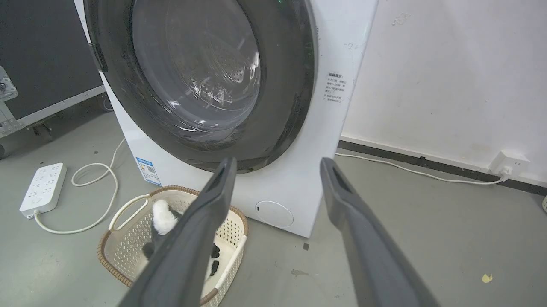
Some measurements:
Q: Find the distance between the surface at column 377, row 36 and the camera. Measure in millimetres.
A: About 717 millimetres.
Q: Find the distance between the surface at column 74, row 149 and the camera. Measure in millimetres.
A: About 936 millimetres.
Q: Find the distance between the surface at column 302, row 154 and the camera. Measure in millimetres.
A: About 436 millimetres.
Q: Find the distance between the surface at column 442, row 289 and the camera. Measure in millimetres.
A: About 530 millimetres.
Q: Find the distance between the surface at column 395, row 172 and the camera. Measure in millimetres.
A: About 901 millimetres.
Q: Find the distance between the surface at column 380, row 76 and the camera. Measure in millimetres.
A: About 786 millimetres.
